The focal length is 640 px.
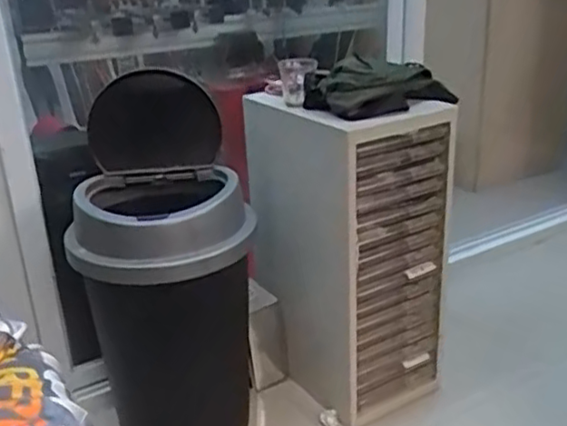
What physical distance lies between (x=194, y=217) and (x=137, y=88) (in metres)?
0.33

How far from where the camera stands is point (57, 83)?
2630 millimetres

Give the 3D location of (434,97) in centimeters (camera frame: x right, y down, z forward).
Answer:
(31.4, -24.0, 135.6)

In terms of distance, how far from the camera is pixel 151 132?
1.34m

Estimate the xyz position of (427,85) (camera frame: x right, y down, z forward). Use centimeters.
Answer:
(30.8, -27.1, 138.8)

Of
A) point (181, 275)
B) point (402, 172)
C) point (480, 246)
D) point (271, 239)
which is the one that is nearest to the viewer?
point (181, 275)

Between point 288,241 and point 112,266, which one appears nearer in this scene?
point 112,266

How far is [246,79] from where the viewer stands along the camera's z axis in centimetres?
174.5

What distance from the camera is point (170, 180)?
4.412 feet

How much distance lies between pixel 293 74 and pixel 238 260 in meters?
0.41

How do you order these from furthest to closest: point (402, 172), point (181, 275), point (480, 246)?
point (480, 246) > point (402, 172) > point (181, 275)

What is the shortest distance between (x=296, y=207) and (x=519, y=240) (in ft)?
3.85

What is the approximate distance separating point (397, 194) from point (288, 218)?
24.7 centimetres

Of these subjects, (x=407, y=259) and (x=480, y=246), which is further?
(x=480, y=246)

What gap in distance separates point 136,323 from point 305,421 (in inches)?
19.45

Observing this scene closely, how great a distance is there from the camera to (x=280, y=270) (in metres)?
1.50

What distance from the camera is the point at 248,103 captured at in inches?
55.94

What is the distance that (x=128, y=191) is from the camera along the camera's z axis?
4.410 ft

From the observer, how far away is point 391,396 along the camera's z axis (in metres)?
1.53

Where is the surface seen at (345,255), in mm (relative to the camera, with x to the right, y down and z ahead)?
(124, 86, 1303)

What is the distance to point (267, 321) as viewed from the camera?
1.62 m

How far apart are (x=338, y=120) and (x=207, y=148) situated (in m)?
0.28

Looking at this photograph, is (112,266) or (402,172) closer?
(112,266)
